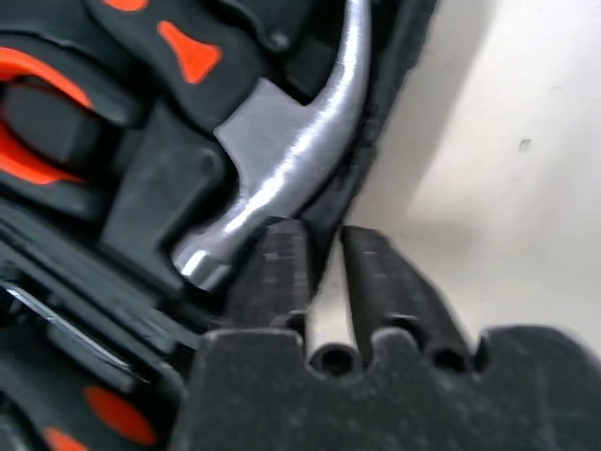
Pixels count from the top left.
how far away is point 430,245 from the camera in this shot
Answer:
Depth: 118 mm.
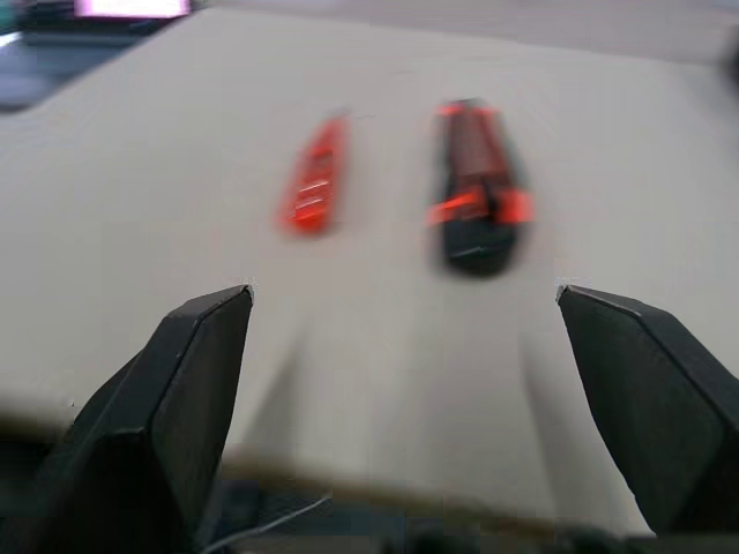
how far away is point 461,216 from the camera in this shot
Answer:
Depth: 166 mm.
